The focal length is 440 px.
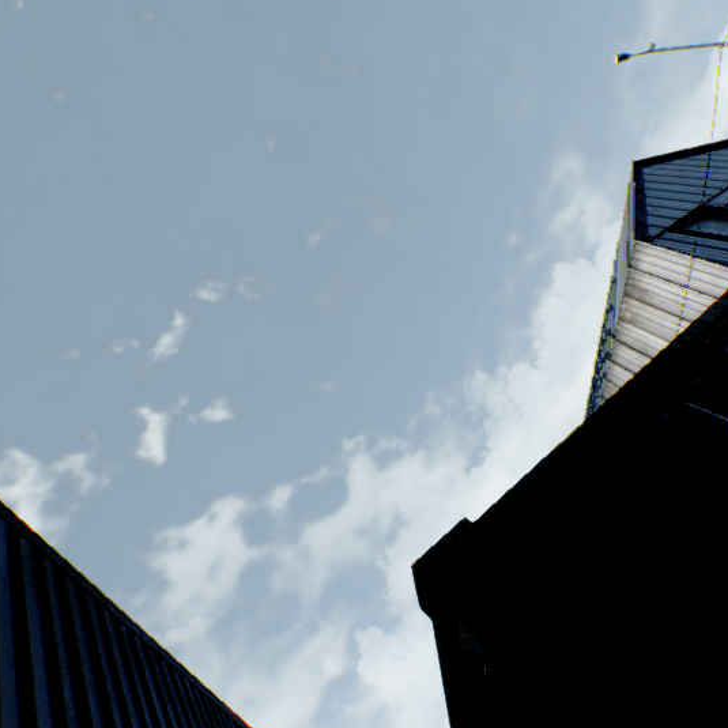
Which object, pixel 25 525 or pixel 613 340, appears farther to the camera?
pixel 613 340

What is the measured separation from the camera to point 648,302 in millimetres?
21463

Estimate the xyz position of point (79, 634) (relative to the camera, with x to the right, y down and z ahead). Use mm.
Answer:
(-2154, 2056, 3271)

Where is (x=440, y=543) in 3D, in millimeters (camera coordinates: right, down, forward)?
(245, 576, 1384)

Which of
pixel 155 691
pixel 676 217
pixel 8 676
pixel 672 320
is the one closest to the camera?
pixel 8 676

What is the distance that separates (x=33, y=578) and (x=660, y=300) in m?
24.7

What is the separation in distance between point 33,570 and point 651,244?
79.4 ft

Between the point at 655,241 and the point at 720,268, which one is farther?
the point at 655,241

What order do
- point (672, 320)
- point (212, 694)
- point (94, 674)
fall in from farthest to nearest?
point (672, 320)
point (212, 694)
point (94, 674)

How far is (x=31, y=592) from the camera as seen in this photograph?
298cm

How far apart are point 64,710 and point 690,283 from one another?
23.9m

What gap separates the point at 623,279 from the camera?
23.3 metres

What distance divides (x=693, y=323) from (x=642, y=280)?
75.1 feet

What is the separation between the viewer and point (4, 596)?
266cm

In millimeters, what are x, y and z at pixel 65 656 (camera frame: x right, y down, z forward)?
(-2011, 1978, 2911)

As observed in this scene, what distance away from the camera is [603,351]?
3007cm

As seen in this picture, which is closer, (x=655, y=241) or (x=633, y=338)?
(x=655, y=241)

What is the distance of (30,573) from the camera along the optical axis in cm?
312

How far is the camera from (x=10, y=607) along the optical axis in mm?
2641

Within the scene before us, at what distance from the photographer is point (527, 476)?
5.34ft

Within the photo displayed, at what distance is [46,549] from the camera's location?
3573mm

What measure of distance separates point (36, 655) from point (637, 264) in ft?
82.0

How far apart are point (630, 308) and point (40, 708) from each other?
25.9 meters
